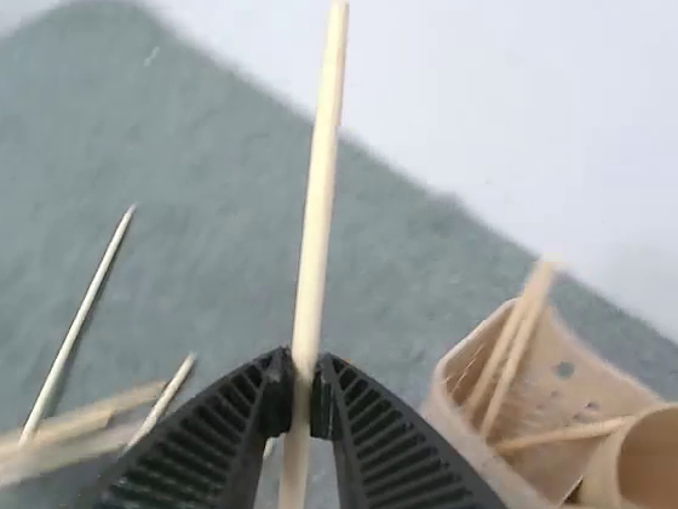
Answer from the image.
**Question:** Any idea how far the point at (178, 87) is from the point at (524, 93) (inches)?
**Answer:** Best guess: 13.5 inches.

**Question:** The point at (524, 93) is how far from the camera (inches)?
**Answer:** 16.4 inches, roughly.

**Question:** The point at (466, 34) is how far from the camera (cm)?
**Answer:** Around 41.2 centimetres.

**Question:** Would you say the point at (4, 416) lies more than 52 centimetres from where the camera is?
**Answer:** nope

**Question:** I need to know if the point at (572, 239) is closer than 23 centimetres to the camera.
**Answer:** nope

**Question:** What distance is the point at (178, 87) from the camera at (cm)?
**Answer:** Close to 56.7 centimetres.

